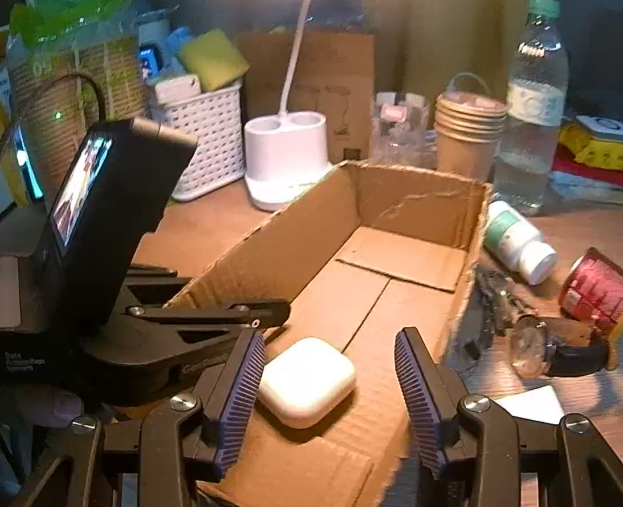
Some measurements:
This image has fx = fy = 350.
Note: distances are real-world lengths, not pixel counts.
distance between the point at 445,375 and the point at 398,206: 22.5 cm
depth gap the point at 398,206 vs the point at 445,375: 20.9 cm
depth at the point at 261,93: 39.2 cm
